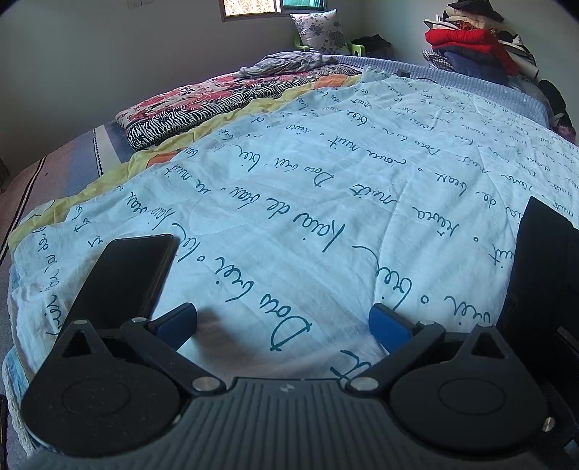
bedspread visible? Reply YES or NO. YES
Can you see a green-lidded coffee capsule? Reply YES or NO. NO
